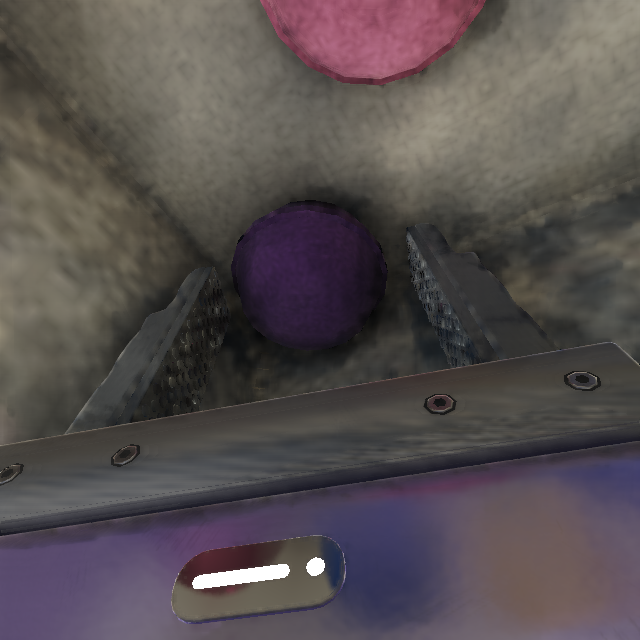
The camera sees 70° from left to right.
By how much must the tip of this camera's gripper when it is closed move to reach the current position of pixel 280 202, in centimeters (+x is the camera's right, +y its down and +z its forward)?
(-1.5, -3.3, 1.4)

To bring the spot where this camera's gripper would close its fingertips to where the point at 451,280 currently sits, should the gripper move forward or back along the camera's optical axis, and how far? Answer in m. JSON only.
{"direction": "back", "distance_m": 0.059}

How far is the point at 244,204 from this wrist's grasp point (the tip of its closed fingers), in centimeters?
4.7

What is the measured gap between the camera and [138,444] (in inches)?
2.94

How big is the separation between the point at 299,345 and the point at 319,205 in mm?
55

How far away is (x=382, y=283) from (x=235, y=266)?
60 millimetres

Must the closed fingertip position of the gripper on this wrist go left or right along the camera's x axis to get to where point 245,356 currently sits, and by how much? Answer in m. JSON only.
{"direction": "left", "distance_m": 0.035}

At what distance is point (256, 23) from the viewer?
0.154 meters

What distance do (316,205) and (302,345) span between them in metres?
0.054

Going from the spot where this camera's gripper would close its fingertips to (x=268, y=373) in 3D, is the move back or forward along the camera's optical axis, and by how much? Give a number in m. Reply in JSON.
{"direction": "forward", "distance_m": 0.038}

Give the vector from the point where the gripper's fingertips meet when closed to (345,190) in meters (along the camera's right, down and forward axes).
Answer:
(0.013, -0.036, 0.009)

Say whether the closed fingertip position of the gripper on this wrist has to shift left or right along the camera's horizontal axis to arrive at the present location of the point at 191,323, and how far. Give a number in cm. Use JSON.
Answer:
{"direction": "left", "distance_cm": 3.9}

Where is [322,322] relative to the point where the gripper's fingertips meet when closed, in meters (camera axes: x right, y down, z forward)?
(0.003, 0.020, -0.019)

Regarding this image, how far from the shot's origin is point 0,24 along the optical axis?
15.7 centimetres

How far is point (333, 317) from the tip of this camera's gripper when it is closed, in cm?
2.9

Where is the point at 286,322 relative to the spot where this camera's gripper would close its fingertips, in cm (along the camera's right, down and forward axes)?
(-1.0, 2.0, -1.8)

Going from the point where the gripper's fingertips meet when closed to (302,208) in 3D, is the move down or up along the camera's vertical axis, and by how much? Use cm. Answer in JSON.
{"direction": "up", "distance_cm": 2.2}

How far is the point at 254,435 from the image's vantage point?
0.071m

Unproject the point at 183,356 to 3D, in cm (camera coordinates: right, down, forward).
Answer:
(-4.1, 1.1, 13.6)

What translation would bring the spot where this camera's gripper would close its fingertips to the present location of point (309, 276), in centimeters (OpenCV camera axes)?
(-0.1, 0.4, -2.7)
